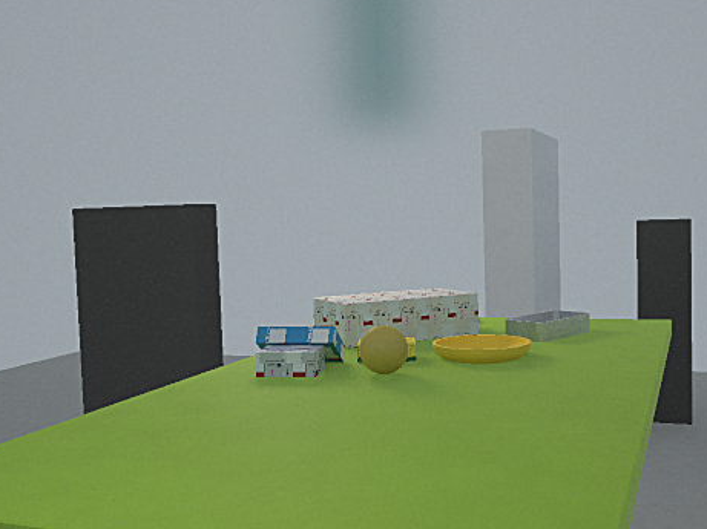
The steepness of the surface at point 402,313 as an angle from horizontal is 90 degrees.
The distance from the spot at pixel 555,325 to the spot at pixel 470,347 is 18 centimetres.
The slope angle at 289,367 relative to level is 90 degrees.
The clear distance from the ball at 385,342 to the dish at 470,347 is 8 centimetres.
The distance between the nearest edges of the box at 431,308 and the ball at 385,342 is 20 centimetres.
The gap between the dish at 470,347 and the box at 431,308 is 12 centimetres.
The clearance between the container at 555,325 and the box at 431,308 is 6 centimetres.
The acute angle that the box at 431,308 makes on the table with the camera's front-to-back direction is 65 degrees.
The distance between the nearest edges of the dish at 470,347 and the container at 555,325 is 9 centimetres.
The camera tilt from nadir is 86 degrees.
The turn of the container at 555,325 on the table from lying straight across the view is 42 degrees.
